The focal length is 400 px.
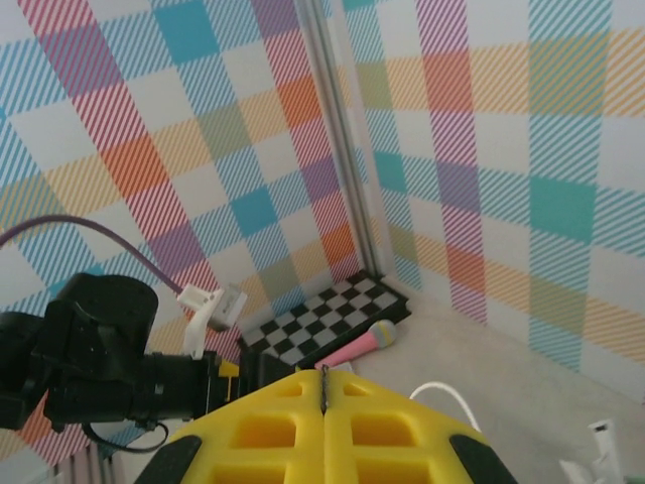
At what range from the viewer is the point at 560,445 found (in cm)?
56.4

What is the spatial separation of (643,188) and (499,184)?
188 millimetres

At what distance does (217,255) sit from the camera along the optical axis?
815 millimetres

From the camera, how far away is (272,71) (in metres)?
0.770

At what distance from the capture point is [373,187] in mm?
898

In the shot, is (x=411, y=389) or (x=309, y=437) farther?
(x=411, y=389)

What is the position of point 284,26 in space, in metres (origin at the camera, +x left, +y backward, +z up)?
(0.064, -0.759, 0.418)

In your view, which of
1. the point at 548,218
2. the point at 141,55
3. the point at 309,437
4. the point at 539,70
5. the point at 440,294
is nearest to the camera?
the point at 309,437

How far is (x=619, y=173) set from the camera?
1.522 ft

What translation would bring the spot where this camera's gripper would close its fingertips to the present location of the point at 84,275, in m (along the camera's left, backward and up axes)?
(0.179, -0.205, 0.011)

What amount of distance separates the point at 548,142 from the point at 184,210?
60.9 centimetres

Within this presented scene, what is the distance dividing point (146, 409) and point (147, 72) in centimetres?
55.9

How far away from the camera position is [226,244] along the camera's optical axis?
819 millimetres

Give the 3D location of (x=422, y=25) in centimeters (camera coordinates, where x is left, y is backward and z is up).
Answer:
(-15.9, -59.4, 32.9)

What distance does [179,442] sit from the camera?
0.061m

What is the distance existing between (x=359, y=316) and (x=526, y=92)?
1.721ft

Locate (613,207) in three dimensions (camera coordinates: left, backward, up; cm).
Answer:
(-36.6, -48.6, 4.5)

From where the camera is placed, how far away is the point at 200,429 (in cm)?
6.5

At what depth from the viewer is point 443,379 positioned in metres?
0.708

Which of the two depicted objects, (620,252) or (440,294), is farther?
(440,294)

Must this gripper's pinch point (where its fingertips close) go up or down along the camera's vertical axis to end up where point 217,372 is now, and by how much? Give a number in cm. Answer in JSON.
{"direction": "down", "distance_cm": 7.7}

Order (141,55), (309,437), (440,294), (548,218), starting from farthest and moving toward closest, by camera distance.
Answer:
(440,294)
(141,55)
(548,218)
(309,437)

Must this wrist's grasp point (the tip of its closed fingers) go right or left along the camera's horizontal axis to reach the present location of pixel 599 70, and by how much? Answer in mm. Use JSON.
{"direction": "right", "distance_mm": 309}

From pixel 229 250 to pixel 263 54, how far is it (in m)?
0.391

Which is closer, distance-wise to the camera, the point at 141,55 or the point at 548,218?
the point at 548,218

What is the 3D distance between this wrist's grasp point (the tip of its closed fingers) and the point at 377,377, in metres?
0.703

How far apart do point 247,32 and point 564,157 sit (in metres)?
0.571
